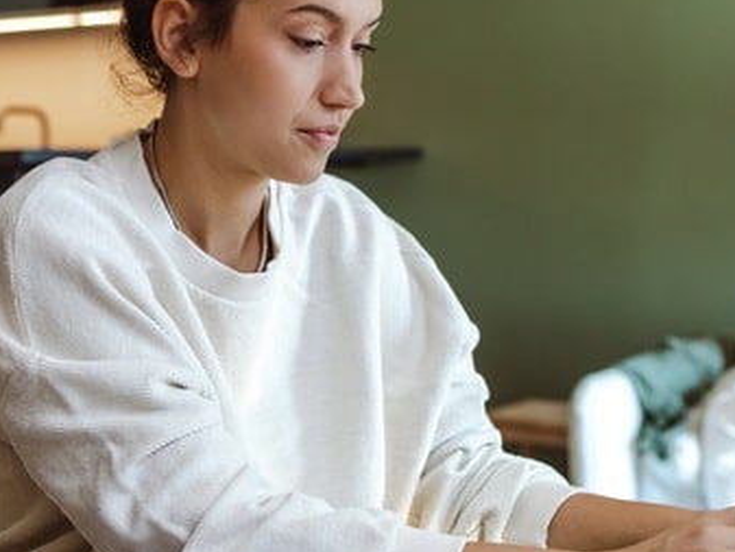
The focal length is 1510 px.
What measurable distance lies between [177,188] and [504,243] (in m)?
2.67

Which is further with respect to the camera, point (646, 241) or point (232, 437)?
point (646, 241)

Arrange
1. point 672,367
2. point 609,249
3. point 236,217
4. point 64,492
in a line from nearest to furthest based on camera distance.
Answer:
1. point 64,492
2. point 236,217
3. point 672,367
4. point 609,249

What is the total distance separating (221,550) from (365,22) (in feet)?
1.58

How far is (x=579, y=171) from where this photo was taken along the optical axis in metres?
3.84

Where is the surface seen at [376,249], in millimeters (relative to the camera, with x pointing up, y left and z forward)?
(25, -8, 1454)

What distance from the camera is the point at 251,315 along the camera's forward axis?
133 cm

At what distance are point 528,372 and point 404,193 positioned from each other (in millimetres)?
597

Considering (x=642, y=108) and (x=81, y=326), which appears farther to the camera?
(x=642, y=108)

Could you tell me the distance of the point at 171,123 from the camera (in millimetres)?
1371

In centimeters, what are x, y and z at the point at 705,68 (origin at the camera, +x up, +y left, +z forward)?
(49, -80, 366)

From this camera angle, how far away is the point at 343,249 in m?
1.44

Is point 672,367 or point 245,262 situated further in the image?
point 672,367

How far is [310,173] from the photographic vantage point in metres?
1.31

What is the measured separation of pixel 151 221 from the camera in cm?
130

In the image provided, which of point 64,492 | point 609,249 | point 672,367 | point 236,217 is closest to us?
point 64,492

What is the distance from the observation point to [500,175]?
3969 mm

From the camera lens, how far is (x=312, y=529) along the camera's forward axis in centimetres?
110

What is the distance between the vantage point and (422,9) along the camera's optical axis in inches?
161

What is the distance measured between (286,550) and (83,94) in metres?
3.97

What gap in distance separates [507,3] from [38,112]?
5.89 feet

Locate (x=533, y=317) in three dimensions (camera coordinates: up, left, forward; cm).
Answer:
(-11, -43, 395)

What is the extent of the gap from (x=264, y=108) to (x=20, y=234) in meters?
0.24
